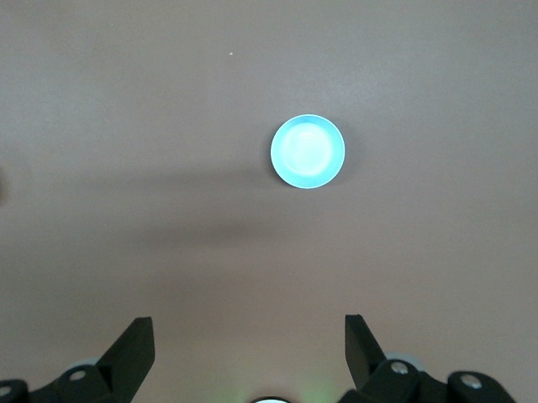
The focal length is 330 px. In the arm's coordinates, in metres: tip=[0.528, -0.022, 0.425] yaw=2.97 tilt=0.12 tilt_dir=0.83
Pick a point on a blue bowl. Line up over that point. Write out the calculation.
Blue bowl: at (308, 152)
Going straight down, the gripper lands at: (278, 184)
Offset right in the image: about 0.052 m
Offset up in the image: about 0.057 m
Image right, in the arm's axes = (cos(yaw), sin(yaw)) = (cos(2.97), sin(2.97)) = (-0.985, 0.171)
Image up, in the arm's axes = (-sin(yaw), cos(yaw)) = (-0.171, -0.985)
Move = offset right * image right + offset up * image up = 0.052 * (-0.985, 0.171) + 0.057 * (-0.171, -0.985) = (-0.061, -0.047) m
Goal = tip + move = (0.528, -0.022) + (-0.061, -0.047) = (0.467, -0.069) m
Length of the move = sqrt((-0.061)^2 + (-0.047)^2) = 0.077 m
Lined up before the move (within 0.02 m)? 0.077 >= 0.02, so no
